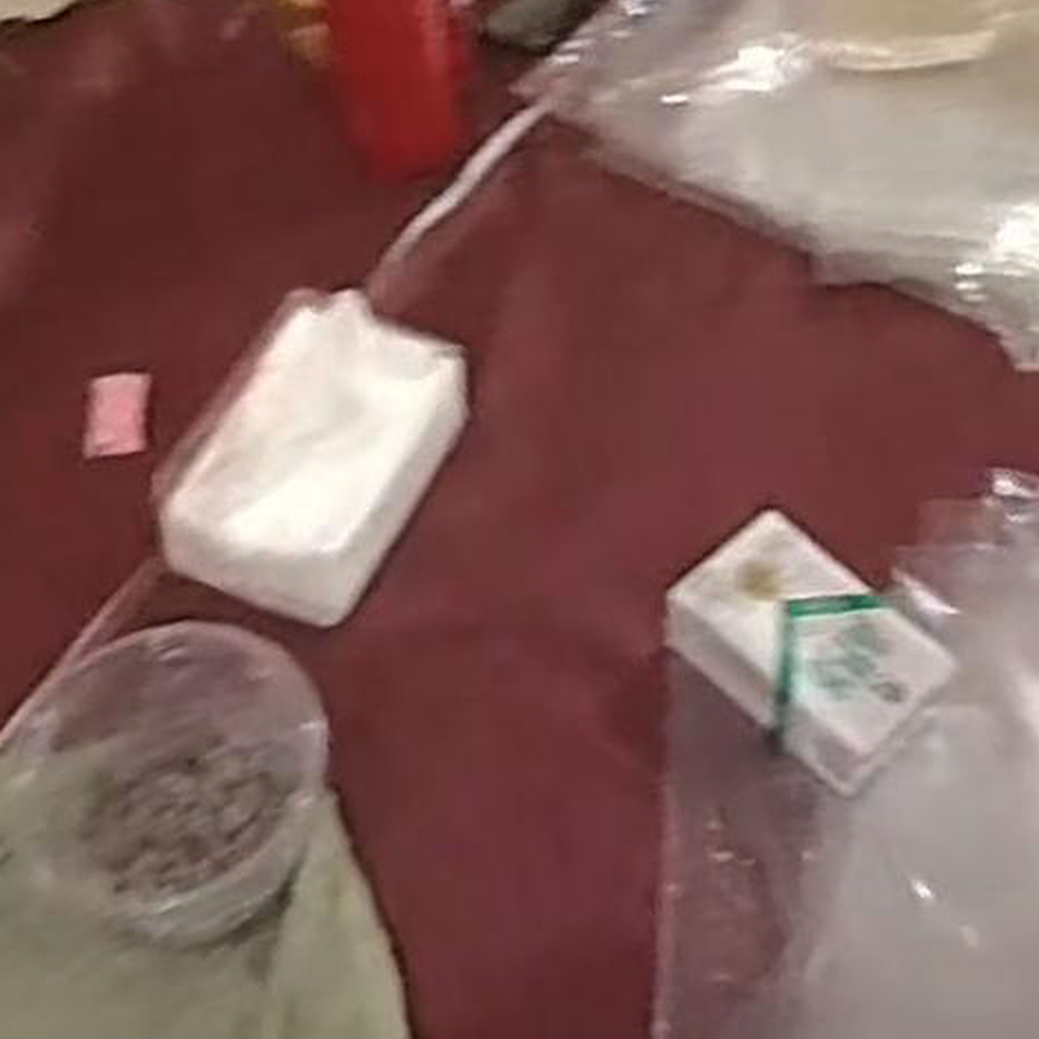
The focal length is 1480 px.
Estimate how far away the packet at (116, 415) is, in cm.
74.6
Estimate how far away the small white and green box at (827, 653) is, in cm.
63.9
